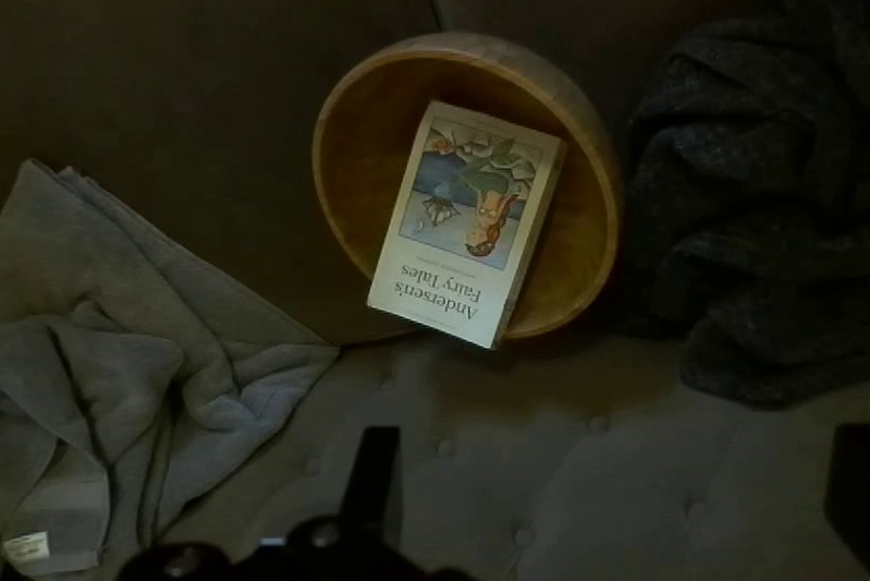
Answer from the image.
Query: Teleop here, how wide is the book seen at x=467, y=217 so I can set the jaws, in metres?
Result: 0.132
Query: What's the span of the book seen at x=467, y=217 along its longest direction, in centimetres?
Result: 19.1
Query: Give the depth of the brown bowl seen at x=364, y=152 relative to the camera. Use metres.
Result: 0.723
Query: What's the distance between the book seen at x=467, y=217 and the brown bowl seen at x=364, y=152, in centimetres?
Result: 11.3
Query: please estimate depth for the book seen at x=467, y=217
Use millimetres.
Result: 709
